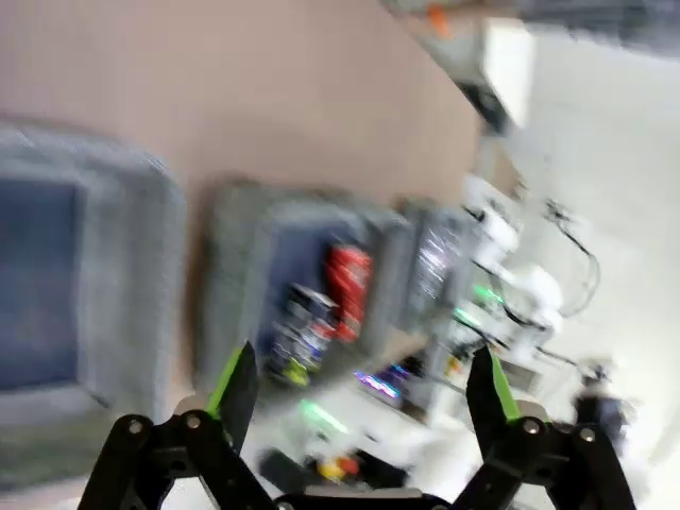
the point at column 336, row 50 camera distance (centimeters) ... 40.7
the point at column 633, row 204 depth estimate (centimeters) ... 279.4
the point at column 326, row 19 z distance from camera (centimeters) ... 37.6
the point at column 443, row 344 camera depth (centimeters) ... 186.0
the point at column 115, row 121 camera distance (centimeters) ... 23.7
camera depth of the point at column 259, row 118 (centimeters) ... 35.4
the point at column 470, row 69 z-depth (centimeters) ... 281.4
